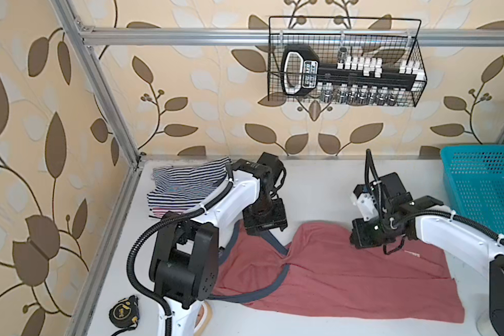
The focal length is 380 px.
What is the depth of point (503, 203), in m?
1.111
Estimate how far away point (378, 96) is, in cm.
89.5
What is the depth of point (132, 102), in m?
1.111
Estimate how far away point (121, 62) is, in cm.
101.1
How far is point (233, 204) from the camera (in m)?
0.666
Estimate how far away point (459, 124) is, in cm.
116.6
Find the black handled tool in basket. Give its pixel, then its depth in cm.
(301, 70), 84.7 cm
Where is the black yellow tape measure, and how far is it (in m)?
(125, 313), 0.875 m
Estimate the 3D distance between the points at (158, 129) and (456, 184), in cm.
94.7
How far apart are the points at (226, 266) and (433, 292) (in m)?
0.527
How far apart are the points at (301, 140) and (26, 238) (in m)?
0.774
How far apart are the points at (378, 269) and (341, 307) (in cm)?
14.8
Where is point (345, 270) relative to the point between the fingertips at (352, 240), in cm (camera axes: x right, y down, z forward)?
-1.2, 7.9, 2.4
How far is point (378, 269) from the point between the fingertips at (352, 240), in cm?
10.9
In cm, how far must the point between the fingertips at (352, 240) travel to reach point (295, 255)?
15.3
